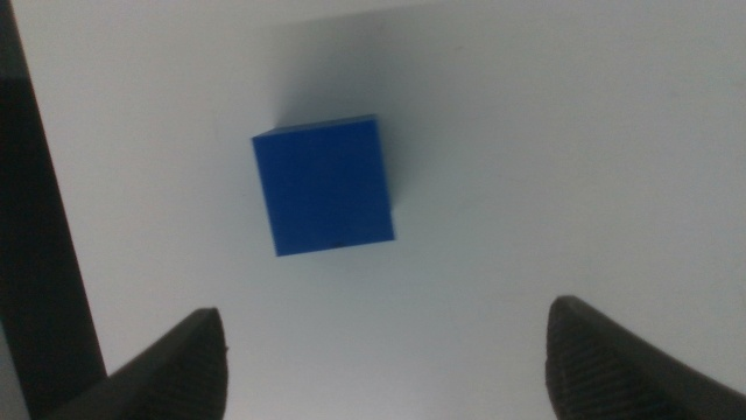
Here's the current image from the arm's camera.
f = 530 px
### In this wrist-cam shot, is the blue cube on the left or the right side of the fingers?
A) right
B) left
B

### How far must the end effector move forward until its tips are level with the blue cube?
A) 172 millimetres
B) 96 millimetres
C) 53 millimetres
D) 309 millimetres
B

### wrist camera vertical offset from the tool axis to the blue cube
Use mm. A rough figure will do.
up 17 millimetres

